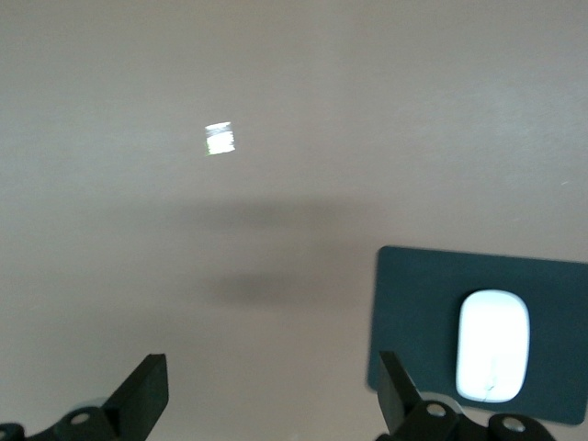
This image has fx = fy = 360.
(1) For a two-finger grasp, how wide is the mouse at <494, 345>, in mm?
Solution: I'd say 63 mm.
